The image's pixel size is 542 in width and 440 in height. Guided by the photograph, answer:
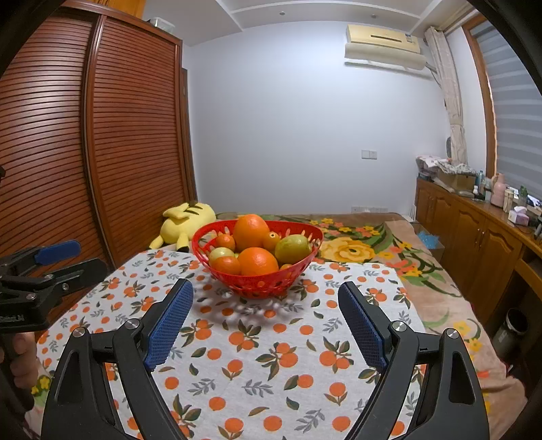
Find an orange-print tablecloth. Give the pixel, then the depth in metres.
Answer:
(271, 355), 0.242 metres

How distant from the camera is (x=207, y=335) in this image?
27.6cm

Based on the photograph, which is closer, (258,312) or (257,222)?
(258,312)

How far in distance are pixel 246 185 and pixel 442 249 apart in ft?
6.731

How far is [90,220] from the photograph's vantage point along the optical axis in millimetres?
650

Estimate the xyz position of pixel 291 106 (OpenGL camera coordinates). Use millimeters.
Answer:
(215, 1145, -1881)

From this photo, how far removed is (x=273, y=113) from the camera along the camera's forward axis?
1944 millimetres

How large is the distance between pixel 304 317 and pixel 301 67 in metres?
2.223

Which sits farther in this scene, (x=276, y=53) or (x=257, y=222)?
(x=276, y=53)

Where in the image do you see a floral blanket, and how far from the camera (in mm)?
(366,250), 1010 mm

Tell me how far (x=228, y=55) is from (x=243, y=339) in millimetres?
2534

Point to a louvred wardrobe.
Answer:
(101, 152)

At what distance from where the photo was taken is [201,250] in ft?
1.263

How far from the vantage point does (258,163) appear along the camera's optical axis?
217.1cm

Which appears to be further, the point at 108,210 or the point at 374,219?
the point at 374,219

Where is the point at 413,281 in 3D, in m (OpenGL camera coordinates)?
(0.610, -0.259, -0.715)

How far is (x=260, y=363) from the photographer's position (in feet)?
0.751

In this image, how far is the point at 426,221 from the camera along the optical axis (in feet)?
5.432

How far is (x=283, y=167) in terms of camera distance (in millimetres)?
2135

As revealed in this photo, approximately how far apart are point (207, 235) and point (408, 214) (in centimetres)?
231.8
